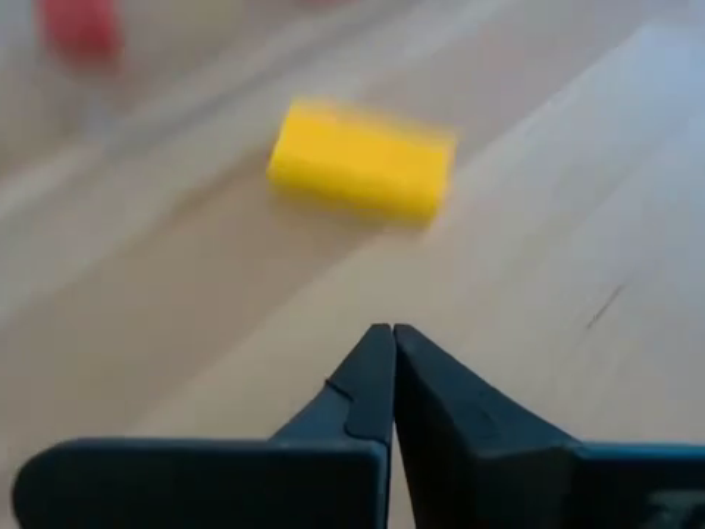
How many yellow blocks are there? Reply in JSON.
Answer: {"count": 1}
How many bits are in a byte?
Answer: Eight bits
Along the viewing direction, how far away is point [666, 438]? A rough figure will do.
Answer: 17 cm
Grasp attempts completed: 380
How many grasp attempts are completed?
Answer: 380 grasp attempts have been completed.
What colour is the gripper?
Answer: Black
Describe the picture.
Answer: A dark gripper points towards a yellow block on a pale wooden surface, with a blurry red object in the top left corner.
